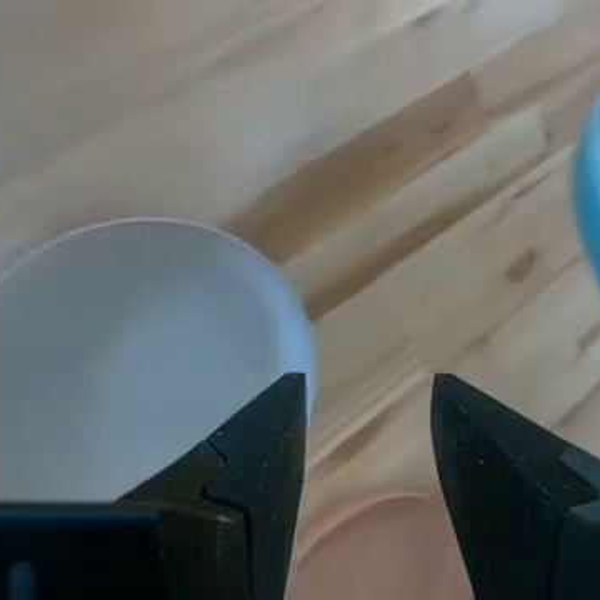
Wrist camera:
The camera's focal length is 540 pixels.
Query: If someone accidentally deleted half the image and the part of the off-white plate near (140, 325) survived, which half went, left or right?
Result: right
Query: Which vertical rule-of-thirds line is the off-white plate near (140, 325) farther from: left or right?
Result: right
